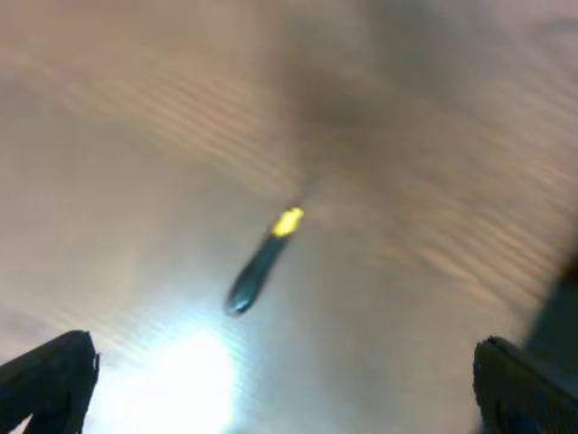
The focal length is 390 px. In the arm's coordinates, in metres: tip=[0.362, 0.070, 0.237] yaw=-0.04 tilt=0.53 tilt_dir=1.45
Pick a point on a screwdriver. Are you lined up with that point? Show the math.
Screwdriver: pixel (251, 281)
Spot straight below the gripper: (272, 277)
Offset right in the picture ≈ -0.018 m
Offset up in the picture ≈ -0.002 m
Picture right, in the arm's axes = (cos(yaw), sin(yaw)) = (cos(-0.04), sin(-0.04)) = (0.999, -0.040)
Picture up, in the arm's axes = (-sin(yaw), cos(yaw)) = (0.040, 0.999)
Move = offset right · picture right + offset up · picture up = -0.018 · (0.999, -0.040) + (-0.002) · (0.040, 0.999) = (-0.018, -0.001) m
Goal = tip + move = (0.362, 0.070) + (-0.018, -0.001) = (0.344, 0.069) m
Distance to move = √((-0.018)² + (-0.001)²) = 0.018 m
Lined up (within 0.02 m)? 0.018 < 0.02, so yes
